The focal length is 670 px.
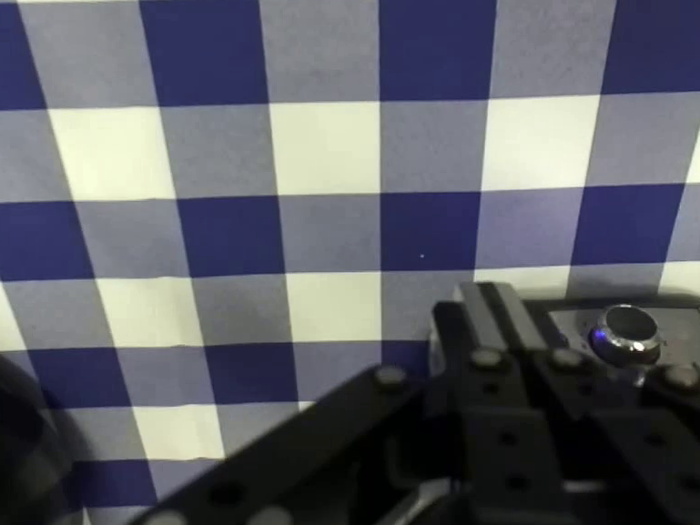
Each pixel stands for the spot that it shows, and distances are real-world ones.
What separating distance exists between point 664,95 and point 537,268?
92 mm

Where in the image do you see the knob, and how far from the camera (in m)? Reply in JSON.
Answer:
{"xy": [629, 333], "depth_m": 0.259}

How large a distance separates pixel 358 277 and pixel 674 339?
5.44 inches

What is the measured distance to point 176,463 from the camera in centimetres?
38.2

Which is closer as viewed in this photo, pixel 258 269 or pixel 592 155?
pixel 592 155

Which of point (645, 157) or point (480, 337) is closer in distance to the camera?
point (480, 337)

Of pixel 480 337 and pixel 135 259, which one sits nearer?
pixel 480 337

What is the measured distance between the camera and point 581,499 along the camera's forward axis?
0.094 metres

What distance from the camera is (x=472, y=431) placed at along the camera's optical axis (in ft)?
0.332

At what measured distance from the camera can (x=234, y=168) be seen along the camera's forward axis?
0.285 meters

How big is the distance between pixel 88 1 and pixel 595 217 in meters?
0.226

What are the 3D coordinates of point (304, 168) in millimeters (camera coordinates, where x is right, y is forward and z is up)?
(-19, 285, 40)

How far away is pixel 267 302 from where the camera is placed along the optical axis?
1.058ft

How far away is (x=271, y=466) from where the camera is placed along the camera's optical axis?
0.318 feet

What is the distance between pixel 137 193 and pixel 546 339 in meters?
0.205

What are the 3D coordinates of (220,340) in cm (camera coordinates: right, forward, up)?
(-6.5, 33.5, -3.9)

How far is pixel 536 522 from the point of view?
79 millimetres

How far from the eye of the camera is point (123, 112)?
0.889 feet
